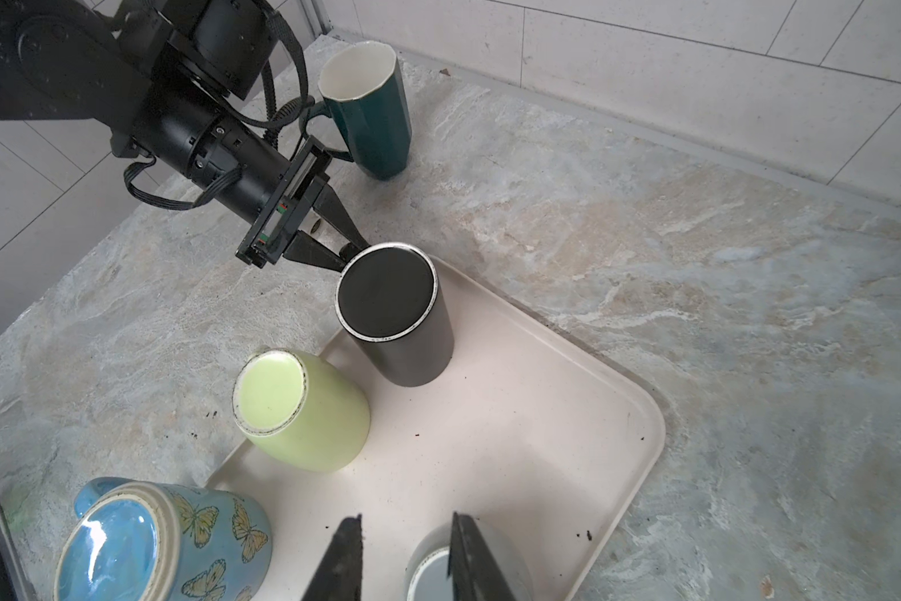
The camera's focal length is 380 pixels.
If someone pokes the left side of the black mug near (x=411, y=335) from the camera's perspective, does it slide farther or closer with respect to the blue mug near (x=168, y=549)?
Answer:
Farther.
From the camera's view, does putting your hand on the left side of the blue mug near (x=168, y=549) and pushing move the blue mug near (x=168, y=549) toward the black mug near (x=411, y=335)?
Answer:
Yes.
